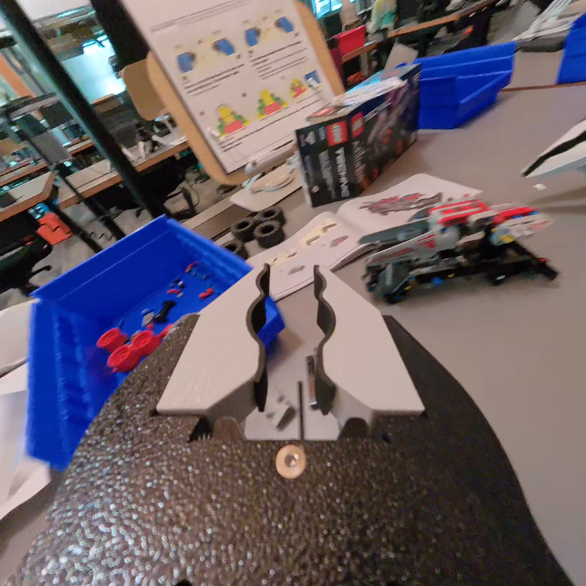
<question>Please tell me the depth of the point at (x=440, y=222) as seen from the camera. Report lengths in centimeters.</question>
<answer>approximately 22.8 cm</answer>
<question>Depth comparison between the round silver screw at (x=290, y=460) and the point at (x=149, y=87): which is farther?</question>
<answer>the point at (x=149, y=87)</answer>
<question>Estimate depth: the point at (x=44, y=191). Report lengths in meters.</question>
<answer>approximately 1.233 m</answer>
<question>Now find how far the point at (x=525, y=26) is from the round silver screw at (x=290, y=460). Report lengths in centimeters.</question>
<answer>approximately 443.8 cm</answer>
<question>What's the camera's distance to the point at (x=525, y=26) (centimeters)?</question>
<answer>approximately 253.6 cm</answer>
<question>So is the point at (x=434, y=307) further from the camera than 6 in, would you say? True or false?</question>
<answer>true</answer>
